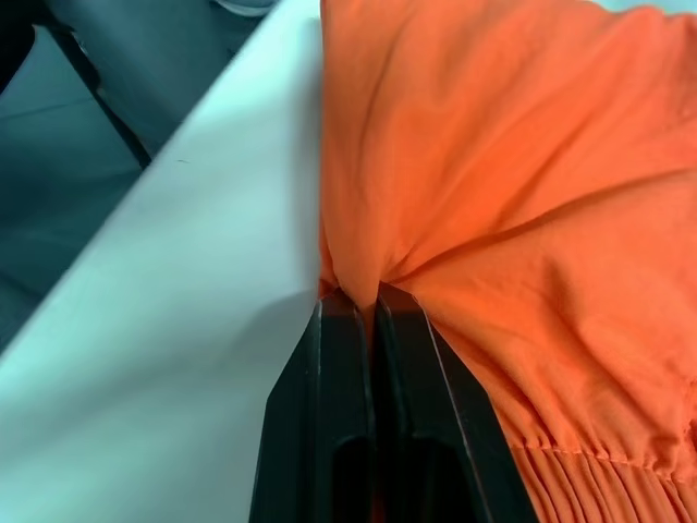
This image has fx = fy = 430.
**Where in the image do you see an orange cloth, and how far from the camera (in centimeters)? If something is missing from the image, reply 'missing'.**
(491, 163), 10.5 centimetres

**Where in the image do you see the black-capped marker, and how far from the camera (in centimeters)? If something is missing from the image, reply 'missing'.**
missing

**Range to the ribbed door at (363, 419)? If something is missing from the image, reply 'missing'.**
missing

